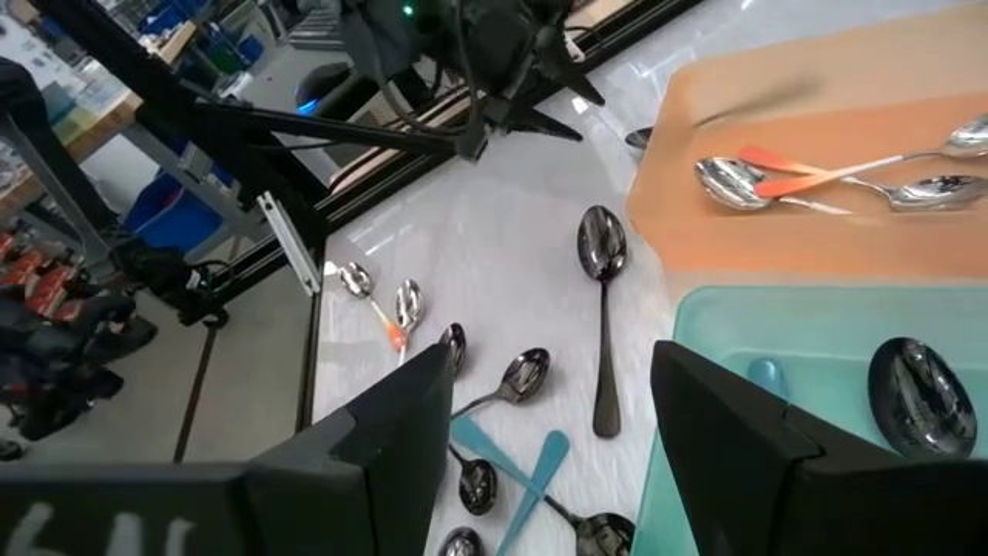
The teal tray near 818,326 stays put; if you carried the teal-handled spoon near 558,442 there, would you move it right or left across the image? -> Right
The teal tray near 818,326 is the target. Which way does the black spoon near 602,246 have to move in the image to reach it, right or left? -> Right
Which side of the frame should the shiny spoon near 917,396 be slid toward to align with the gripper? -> Left
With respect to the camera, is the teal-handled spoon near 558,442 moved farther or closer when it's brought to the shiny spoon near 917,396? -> Closer
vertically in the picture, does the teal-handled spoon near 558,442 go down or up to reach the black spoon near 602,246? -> Up
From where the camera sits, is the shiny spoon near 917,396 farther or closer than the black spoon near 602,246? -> Closer
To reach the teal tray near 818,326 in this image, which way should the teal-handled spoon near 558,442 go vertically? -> Up
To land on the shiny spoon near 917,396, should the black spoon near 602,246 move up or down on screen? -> Down
